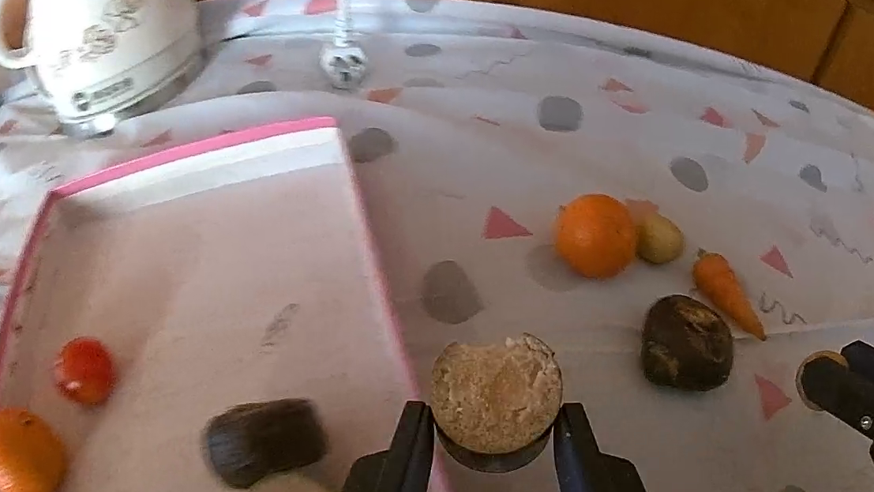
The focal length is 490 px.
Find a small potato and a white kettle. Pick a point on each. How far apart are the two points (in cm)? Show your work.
Small potato: at (659, 245), depth ≈ 24.3 cm
White kettle: at (110, 27), depth ≈ 22.6 cm
Gap across the image ≈ 39.3 cm
Depth gap = 24.3 − 22.6 = 1.7 cm
Straight-line distance = √(gap across the image² + depth gap²) = √(39.3² + 1.7²) = 39.3 cm
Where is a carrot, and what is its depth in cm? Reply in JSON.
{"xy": [716, 280], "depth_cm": 23.6}
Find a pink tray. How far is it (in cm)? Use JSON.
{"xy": [220, 262], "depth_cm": 20.7}
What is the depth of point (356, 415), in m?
0.172
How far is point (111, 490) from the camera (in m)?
0.133
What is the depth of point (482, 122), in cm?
29.6
